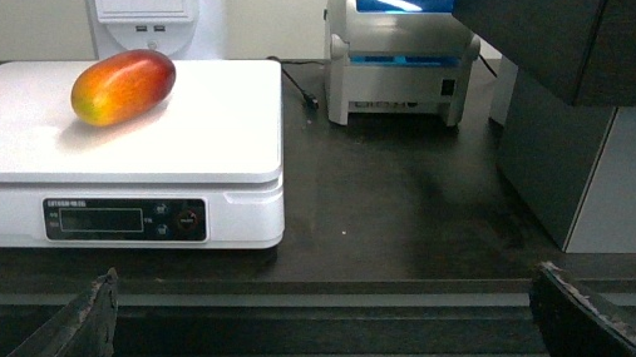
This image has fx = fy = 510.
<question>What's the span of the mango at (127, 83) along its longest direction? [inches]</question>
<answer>Around 4.0 inches.</answer>
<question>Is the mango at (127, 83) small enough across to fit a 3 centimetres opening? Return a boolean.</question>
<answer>False</answer>
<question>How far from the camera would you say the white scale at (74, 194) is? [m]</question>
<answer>Around 0.401 metres.</answer>
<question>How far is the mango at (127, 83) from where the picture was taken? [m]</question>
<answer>Around 0.445 metres.</answer>
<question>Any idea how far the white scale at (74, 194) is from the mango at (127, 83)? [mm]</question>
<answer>Around 110 millimetres.</answer>
